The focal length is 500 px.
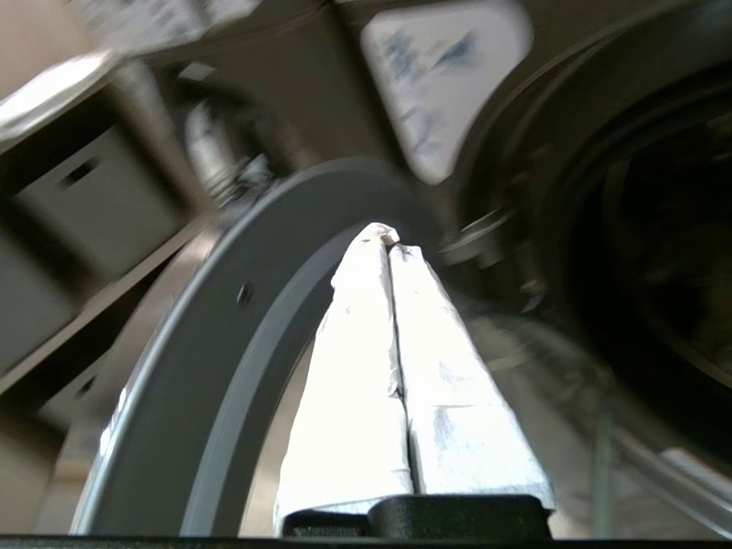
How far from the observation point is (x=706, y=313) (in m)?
0.58

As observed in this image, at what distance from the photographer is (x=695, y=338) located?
58.0 centimetres

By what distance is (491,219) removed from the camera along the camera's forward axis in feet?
1.67

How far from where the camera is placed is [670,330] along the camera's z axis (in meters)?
0.60
